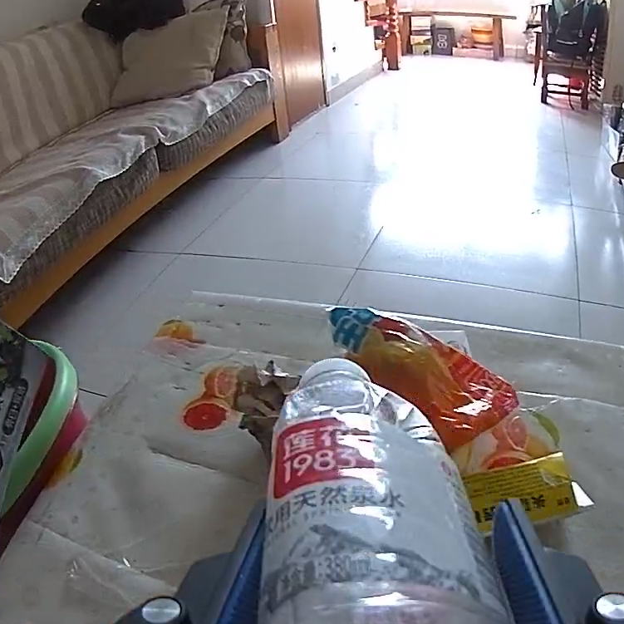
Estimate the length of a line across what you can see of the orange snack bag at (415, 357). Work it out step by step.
Real span ~ 11.0 cm
Opposite edges: (363, 308), (490, 428)
Apparent span = sqrt((490 - 363)**2 + (428 - 308)**2) = 175 px
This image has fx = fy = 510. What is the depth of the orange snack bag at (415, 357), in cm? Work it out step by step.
Depth = focal length * real span / apparent span = 510 * 11.0 / 175 = 32.1 cm
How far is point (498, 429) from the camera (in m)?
0.299
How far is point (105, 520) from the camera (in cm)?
32.6
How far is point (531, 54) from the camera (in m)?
3.690
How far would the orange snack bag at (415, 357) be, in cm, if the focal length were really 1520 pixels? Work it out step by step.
Depth = focal length * real span / apparent span = 1520 * 11.0 / 175 = 95.5 cm
